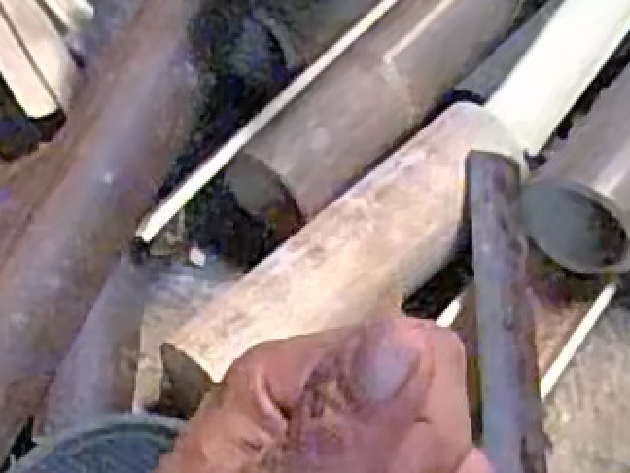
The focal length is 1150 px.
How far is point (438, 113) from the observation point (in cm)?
70.7

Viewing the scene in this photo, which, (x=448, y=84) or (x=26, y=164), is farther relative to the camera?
(x=448, y=84)

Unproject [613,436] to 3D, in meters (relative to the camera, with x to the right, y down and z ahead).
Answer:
(0.169, 0.114, 0.661)

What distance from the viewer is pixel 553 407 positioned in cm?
66.1

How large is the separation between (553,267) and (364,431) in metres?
0.457

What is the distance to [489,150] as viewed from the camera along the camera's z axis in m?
0.682

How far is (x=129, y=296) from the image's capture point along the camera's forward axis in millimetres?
626

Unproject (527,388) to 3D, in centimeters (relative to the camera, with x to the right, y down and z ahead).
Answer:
(11.2, 8.0, 61.4)

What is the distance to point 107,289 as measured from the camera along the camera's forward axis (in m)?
0.606

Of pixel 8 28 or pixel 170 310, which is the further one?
pixel 8 28

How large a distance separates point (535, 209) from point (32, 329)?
29.5cm

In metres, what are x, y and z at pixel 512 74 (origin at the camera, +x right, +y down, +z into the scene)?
(0.120, -0.099, 0.714)

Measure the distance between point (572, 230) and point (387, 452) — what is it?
443 mm

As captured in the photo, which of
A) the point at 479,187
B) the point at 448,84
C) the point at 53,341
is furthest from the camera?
the point at 448,84

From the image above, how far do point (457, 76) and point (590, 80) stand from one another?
8.1 cm

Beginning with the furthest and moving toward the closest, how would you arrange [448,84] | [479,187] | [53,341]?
[448,84], [479,187], [53,341]

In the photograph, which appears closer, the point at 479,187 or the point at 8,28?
the point at 479,187

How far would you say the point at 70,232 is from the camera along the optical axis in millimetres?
606

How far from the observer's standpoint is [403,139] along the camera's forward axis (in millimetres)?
710

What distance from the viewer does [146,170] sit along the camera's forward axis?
25.64 inches

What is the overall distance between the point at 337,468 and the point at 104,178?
392mm

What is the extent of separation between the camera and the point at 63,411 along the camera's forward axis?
59.2 cm

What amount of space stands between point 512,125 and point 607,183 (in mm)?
67
